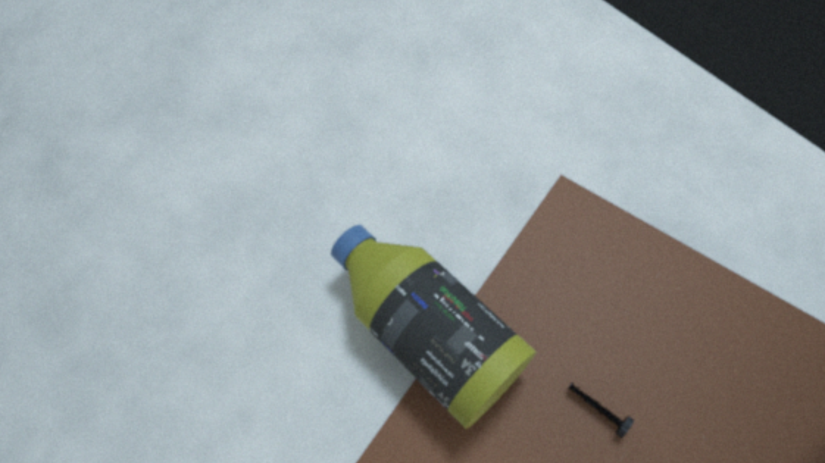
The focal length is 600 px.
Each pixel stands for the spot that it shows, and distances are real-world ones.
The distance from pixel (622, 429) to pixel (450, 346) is 12.5 centimetres.
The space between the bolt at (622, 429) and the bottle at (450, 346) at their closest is 3.0 centimetres.
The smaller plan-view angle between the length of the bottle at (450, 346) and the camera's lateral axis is 46 deg.
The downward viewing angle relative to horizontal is 64 deg.
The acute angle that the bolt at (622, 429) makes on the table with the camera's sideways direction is 40 deg.
